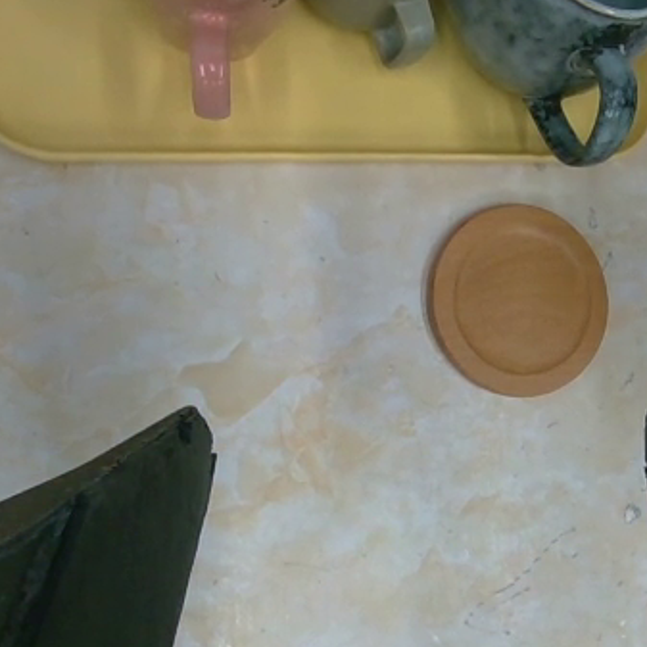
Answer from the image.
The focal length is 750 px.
Operator: After the wrist spins the camera 360 degrees about its viewing axis, where does the yellow tray @ (x=66, y=73) appear, left or right?
Robot: left
Operator: The yellow tray @ (x=66, y=73) would linger in the frame longest under a pan in which direction, left or right?
Robot: left
